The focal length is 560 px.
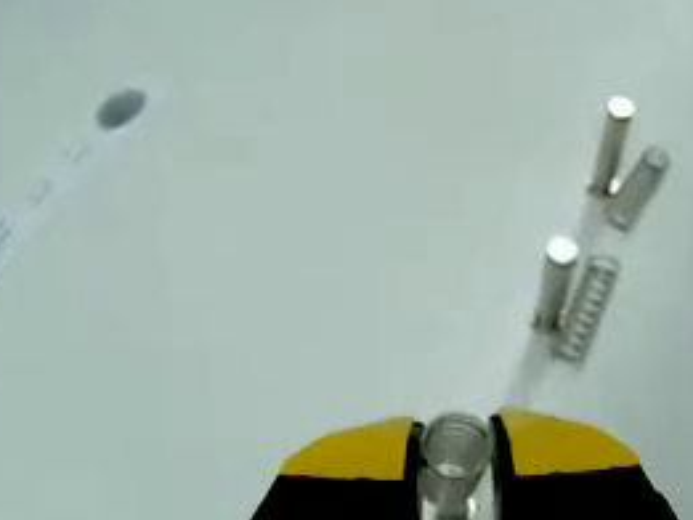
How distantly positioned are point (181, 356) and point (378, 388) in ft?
0.32

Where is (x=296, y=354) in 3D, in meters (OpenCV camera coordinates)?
(-0.023, 0.043, 0.255)

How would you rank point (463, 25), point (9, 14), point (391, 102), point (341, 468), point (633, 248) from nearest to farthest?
point (341, 468), point (633, 248), point (391, 102), point (463, 25), point (9, 14)

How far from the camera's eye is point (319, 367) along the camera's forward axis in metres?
0.25

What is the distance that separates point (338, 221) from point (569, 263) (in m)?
0.13

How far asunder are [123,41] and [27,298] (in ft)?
0.81

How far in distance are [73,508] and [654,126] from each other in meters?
0.37

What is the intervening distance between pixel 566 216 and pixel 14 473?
0.32m

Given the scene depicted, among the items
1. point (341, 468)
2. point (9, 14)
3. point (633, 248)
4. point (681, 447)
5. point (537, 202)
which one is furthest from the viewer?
point (9, 14)

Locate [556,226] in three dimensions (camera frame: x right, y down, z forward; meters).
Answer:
(0.103, -0.015, 0.265)

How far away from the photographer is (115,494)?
230 millimetres

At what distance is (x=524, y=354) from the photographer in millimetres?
235

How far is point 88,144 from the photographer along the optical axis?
36.2 cm

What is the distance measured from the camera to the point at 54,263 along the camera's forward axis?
1.014 ft

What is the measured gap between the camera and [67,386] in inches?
10.37

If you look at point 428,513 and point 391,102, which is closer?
point 428,513

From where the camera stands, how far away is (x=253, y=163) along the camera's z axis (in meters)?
0.33

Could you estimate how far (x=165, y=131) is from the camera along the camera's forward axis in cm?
35.5

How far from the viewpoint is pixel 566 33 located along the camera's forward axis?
1.132 ft

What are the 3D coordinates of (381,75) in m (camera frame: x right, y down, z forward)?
(0.021, -0.118, 0.349)

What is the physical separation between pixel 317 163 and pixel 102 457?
197 mm
